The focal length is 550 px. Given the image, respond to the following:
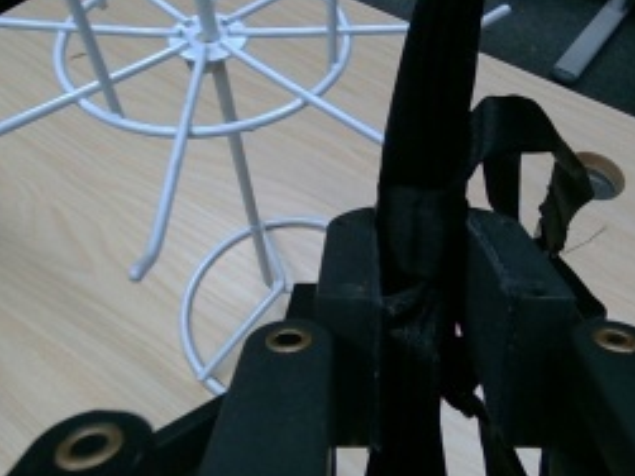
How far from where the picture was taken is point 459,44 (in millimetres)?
82

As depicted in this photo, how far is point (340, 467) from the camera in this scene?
1.005ft

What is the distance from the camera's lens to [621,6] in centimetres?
138.7

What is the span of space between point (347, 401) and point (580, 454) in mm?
31

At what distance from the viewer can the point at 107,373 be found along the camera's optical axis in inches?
13.59

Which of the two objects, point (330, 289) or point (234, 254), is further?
point (234, 254)

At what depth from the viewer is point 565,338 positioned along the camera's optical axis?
0.071 meters

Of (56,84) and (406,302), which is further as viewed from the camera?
(56,84)

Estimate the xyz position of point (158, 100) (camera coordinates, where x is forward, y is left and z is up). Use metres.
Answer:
(0.475, 0.133, 0.117)

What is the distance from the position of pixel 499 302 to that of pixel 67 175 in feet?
1.379

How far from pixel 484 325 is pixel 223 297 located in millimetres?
298

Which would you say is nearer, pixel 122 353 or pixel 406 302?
pixel 406 302

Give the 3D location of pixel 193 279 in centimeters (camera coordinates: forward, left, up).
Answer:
(37.2, 8.0, -2.7)

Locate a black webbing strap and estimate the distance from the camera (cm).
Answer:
[431, 132], 8.7 cm

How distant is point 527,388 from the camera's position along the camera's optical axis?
0.245 feet

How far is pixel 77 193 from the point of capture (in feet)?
1.390

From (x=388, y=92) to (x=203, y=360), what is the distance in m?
0.268

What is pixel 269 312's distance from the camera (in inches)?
14.18
